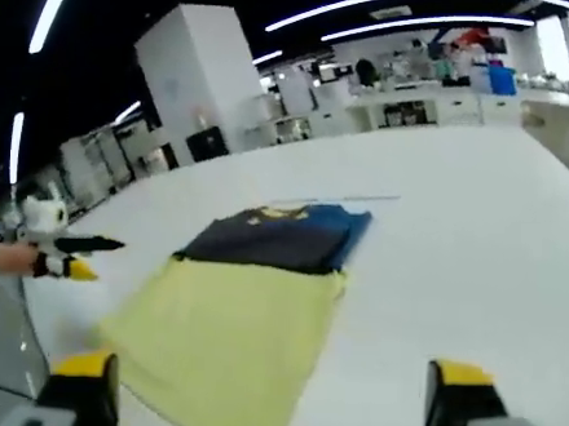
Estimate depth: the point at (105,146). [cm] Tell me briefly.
In camera coordinates, the point at (105,146) has a depth of 532.7 cm.
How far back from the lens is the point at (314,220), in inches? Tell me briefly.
The point at (314,220) sits 18.4 in from the camera.
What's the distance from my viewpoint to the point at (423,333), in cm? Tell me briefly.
The camera sees the point at (423,333) at a depth of 21.7 cm.
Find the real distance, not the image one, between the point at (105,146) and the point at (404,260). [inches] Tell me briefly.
distance from the point at (105,146) to the point at (404,260) is roughly 270.6 in
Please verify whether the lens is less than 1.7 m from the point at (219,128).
No
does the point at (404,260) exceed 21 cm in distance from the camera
Yes
